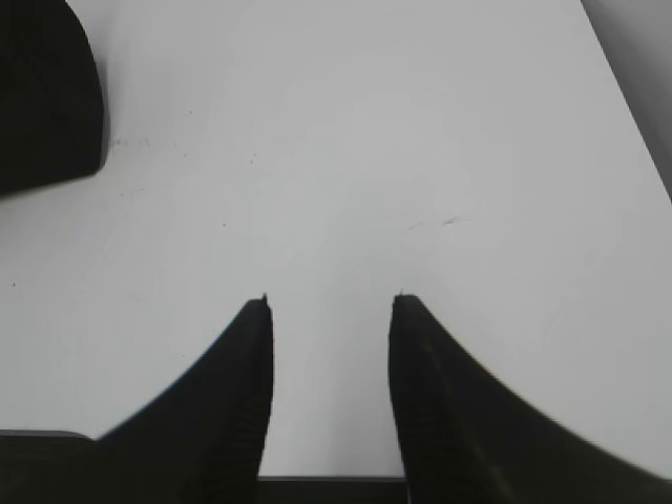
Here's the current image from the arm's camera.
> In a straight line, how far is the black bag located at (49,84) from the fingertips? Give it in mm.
It measures 337 millimetres.
